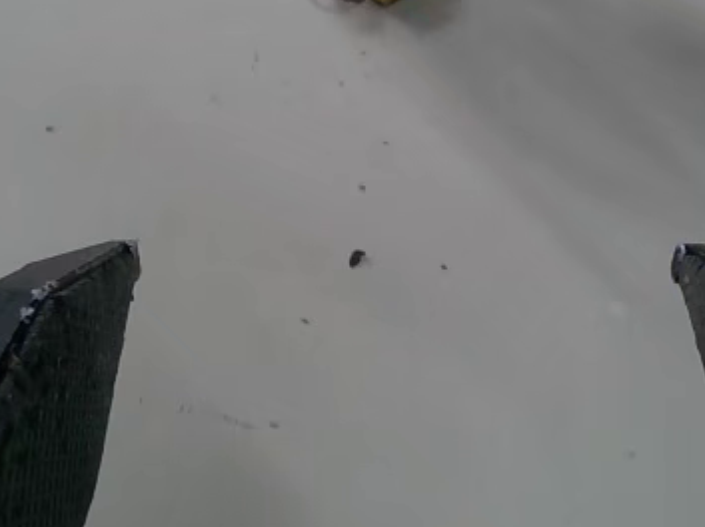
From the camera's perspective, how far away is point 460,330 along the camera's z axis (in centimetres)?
17.6

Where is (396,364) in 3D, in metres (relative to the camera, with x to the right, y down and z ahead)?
(0.009, 0.021, 0.165)

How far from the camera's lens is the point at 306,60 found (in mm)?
207

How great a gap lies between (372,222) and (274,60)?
0.174 ft

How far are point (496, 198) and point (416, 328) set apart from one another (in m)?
0.051

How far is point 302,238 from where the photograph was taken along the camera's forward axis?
0.175m

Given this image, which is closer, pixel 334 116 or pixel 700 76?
pixel 334 116

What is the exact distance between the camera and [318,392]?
6.01 inches

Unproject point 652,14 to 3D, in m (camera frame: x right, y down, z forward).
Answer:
(0.112, -0.093, 0.289)

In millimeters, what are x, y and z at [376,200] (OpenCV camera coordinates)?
(6, -15, 189)

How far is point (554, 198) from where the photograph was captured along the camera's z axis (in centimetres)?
21.3

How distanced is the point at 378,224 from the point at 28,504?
0.124m

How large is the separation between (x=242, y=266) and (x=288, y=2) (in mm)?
91

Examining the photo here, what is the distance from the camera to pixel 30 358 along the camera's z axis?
0.070 meters

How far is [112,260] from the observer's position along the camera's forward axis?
0.095 m

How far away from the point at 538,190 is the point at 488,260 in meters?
0.033

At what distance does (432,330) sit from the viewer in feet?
0.569

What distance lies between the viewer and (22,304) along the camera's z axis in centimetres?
7.3
